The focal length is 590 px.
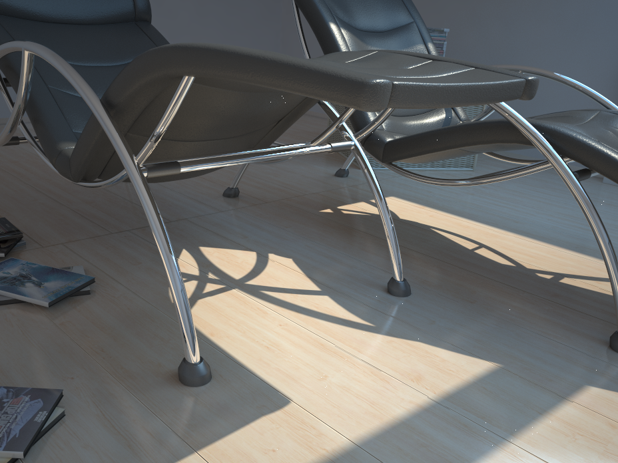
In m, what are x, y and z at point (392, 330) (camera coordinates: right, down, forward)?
(0.23, 0.27, 1.61)

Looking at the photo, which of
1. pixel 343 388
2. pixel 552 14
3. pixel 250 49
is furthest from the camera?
pixel 552 14

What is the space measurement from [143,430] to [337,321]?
0.65 m

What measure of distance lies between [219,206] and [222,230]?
0.31 metres

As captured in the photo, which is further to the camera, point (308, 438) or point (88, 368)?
point (88, 368)

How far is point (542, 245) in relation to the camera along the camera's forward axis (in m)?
2.37

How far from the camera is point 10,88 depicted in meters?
3.91

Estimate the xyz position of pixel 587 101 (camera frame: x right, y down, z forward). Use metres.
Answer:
(1.70, -0.80, 3.65)

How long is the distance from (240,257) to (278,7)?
3884 millimetres

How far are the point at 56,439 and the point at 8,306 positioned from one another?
0.61m

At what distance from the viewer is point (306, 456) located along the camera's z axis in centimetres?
111

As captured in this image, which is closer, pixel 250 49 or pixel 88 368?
pixel 250 49

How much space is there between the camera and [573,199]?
312 cm

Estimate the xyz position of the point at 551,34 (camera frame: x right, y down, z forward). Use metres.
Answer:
(1.52, -1.23, 3.72)

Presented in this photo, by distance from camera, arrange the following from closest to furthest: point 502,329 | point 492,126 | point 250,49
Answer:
1. point 250,49
2. point 502,329
3. point 492,126

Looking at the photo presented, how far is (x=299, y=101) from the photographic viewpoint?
1804 mm

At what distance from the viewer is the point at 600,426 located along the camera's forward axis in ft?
4.15

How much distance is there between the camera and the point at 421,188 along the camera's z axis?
3.11 meters

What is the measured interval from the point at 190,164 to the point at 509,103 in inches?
123

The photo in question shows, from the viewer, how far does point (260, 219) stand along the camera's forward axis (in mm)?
2423

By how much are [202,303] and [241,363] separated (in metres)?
0.33

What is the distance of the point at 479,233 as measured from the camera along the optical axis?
246 cm

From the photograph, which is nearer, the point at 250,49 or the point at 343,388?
the point at 250,49
